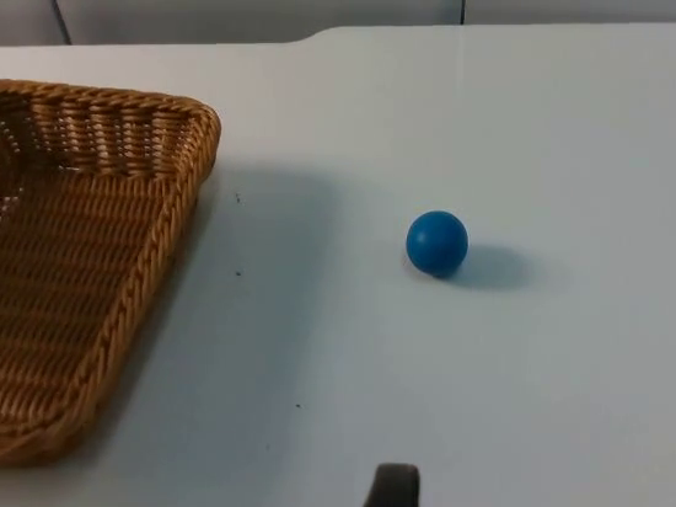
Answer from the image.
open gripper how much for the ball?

4.1 cm

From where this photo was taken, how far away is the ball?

Roughly 47.6 cm from the viewpoint.

